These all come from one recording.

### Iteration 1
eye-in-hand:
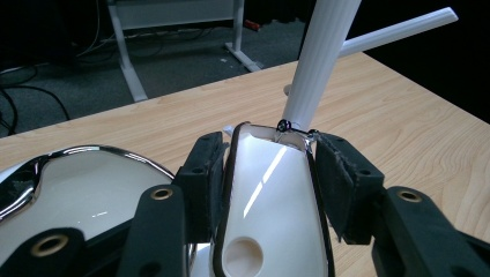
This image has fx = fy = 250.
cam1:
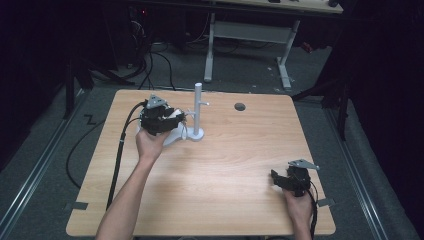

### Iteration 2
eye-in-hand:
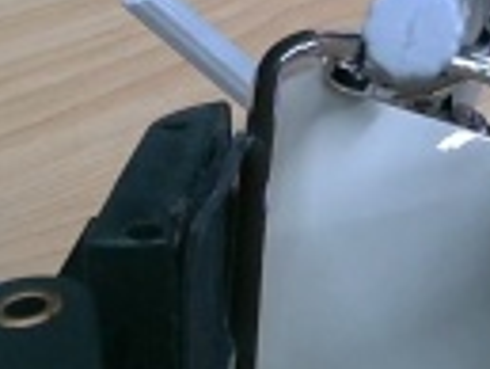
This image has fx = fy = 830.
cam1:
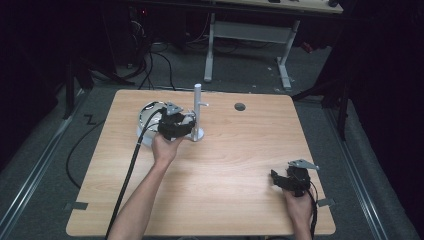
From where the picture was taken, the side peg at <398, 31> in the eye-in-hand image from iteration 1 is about 0.119m away.

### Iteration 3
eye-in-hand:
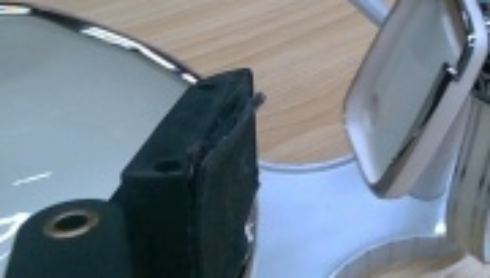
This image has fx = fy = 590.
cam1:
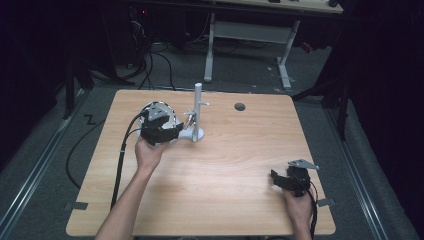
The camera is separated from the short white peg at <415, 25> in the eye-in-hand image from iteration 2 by 0.082m.
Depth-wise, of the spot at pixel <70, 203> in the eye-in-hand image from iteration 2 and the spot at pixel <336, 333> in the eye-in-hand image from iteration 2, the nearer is the spot at pixel <336, 333> in the eye-in-hand image from iteration 2.
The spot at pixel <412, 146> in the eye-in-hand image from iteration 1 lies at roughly 0.367m from the camera.
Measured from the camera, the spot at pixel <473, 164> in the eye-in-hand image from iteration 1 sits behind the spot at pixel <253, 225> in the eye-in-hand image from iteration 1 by 0.281m.
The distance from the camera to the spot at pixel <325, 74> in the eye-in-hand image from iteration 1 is 0.137m.
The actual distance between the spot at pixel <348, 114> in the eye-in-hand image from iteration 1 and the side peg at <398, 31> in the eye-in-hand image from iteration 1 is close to 0.301m.
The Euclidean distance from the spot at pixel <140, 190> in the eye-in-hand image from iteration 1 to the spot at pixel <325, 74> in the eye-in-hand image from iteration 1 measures 0.159m.
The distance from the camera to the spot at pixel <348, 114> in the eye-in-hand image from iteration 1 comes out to 0.405m.
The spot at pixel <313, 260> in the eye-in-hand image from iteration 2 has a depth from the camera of 0.088m.
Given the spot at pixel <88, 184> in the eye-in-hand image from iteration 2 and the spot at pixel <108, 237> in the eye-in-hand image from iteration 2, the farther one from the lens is the spot at pixel <88, 184> in the eye-in-hand image from iteration 2.
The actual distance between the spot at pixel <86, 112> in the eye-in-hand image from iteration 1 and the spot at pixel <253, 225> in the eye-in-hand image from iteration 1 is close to 1.452m.
